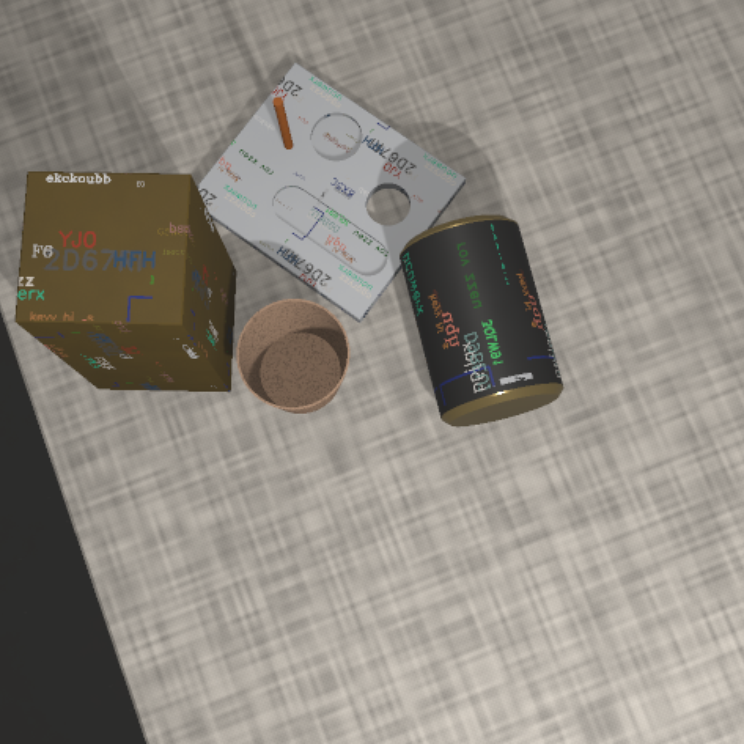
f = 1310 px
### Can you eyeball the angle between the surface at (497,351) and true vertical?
approximately 88°

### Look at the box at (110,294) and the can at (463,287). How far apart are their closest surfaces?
approximately 10.3 cm

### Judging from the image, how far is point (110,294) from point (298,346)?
approximately 19.0 cm

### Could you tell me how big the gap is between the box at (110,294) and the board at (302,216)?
approximately 1.8 cm

